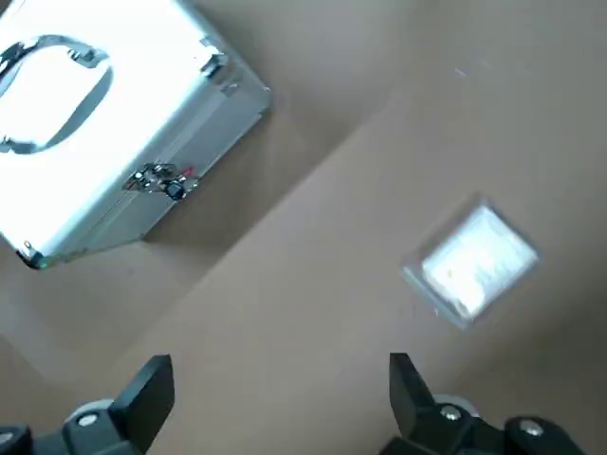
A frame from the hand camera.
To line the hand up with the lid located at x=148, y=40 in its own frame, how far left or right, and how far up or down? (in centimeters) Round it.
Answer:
Shift 11cm to the left and 18cm up.
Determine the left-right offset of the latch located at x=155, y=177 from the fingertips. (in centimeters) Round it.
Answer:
Maybe 12cm to the left.
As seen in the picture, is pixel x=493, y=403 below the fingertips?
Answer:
Yes.
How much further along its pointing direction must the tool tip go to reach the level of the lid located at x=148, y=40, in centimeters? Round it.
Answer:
14cm from the fingertips.
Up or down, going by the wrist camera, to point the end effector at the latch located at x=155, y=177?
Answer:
Camera frame says up.
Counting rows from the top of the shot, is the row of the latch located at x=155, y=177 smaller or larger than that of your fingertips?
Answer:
The row number is smaller for the latch located at x=155, y=177.
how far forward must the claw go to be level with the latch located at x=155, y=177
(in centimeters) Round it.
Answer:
Around 18cm to go.
